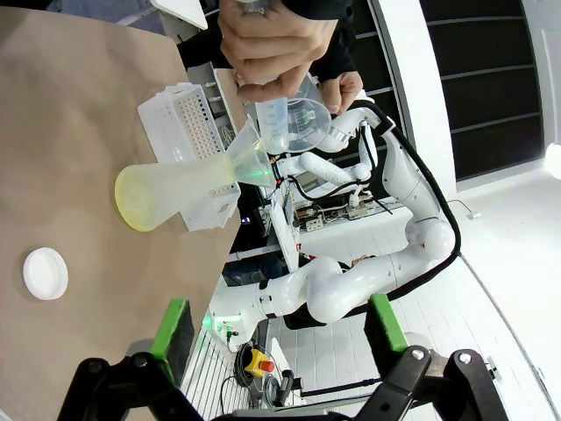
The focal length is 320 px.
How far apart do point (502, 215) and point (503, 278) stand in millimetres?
1323

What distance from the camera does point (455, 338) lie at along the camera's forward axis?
102.65 inches

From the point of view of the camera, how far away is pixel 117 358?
32.5 centimetres

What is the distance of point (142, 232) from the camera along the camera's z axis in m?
0.461

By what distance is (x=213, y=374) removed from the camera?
2.631ft

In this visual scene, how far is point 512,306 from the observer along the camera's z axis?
2587 mm

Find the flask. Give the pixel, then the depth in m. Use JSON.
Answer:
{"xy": [176, 188], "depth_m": 0.408}

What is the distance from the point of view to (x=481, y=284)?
2.996 meters

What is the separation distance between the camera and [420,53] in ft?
12.677

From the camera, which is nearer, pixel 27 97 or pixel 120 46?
pixel 27 97

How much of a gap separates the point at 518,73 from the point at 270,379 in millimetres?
5760

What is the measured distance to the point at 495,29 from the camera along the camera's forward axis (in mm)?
3543

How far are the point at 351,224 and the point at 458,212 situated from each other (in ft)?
5.670

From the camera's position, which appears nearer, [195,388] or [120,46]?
[120,46]

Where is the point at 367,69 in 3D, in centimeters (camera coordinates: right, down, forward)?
(135.3, -222.4, 435.3)

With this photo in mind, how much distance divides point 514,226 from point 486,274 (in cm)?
107.0

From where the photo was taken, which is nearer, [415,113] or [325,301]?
[325,301]

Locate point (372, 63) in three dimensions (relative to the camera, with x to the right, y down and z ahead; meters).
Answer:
(1.416, -2.311, 4.297)
